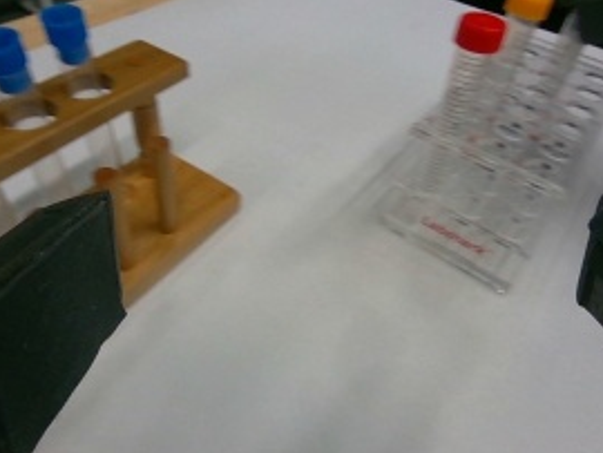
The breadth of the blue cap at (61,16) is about 1.4 cm.
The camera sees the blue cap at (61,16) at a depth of 18.6 cm.
